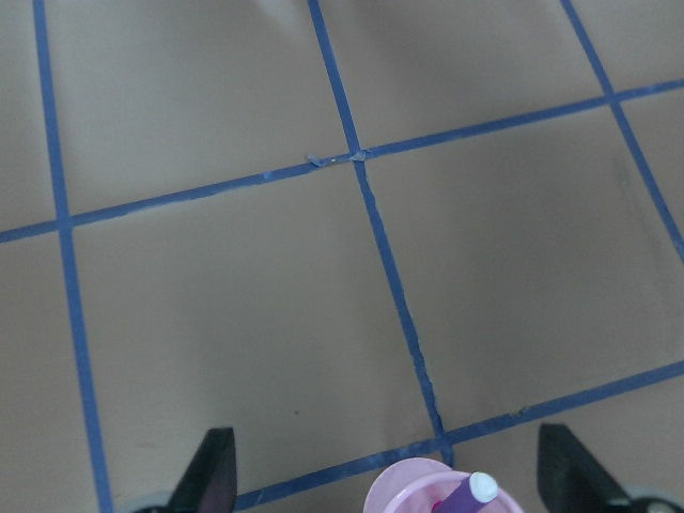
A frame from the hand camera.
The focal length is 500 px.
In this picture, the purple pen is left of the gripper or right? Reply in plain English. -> Right, that's it.
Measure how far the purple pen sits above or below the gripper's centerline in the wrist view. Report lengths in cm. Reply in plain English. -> Target offset 7.4 cm down.
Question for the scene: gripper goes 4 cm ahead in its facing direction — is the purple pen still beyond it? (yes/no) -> Yes
